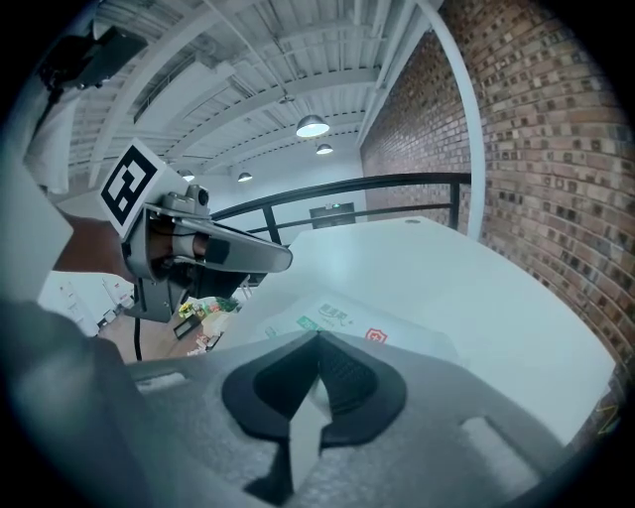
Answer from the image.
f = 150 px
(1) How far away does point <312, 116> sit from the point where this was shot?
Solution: It's roughly 167.7 centimeters from the lens.
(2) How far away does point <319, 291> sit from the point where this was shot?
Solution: It's roughly 28.8 centimeters from the lens.
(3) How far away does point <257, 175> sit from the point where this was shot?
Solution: It's roughly 548.1 centimeters from the lens.
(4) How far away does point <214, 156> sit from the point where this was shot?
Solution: It's roughly 385.2 centimeters from the lens.
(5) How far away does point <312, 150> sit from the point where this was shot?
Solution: It's roughly 496.3 centimeters from the lens.
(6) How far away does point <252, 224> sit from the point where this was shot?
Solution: It's roughly 583.1 centimeters from the lens.
